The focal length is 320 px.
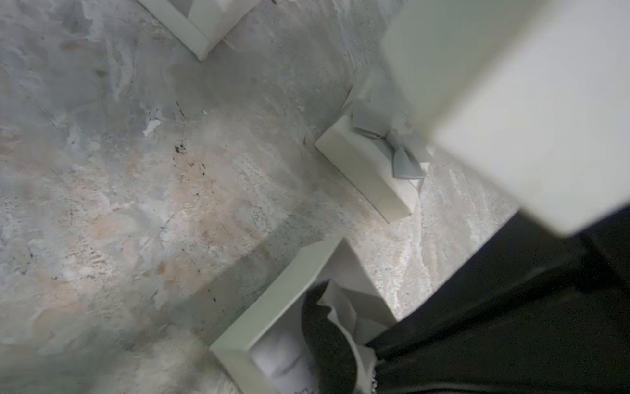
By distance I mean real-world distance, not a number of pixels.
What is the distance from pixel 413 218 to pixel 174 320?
181mm

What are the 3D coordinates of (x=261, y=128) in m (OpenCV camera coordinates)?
(-0.033, -0.038, 0.194)

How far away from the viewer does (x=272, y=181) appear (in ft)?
0.607

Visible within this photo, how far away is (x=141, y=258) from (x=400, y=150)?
0.167 m

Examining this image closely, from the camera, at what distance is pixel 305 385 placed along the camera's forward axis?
11.6cm

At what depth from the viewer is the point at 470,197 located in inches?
11.97

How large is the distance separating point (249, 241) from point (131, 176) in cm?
6.4

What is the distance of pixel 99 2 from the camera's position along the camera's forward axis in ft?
0.514

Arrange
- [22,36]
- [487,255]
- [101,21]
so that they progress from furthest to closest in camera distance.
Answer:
1. [101,21]
2. [22,36]
3. [487,255]

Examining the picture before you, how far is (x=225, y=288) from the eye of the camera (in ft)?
0.482

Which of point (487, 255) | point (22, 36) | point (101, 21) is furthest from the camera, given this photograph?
point (101, 21)

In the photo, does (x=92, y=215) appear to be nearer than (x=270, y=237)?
Yes

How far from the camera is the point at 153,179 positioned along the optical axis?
0.143 metres

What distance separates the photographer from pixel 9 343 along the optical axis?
9.2cm

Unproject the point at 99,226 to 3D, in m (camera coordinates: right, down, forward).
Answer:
(-0.091, 0.011, 0.122)

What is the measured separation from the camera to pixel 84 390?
0.101 meters

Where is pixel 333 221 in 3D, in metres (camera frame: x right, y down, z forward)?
(0.009, 0.015, 0.203)

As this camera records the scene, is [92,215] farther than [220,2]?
No

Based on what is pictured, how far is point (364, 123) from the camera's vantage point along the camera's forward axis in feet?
0.693

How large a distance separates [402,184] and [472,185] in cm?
12.0

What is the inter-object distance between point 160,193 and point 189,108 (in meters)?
0.049

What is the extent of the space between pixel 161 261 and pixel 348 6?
255 millimetres
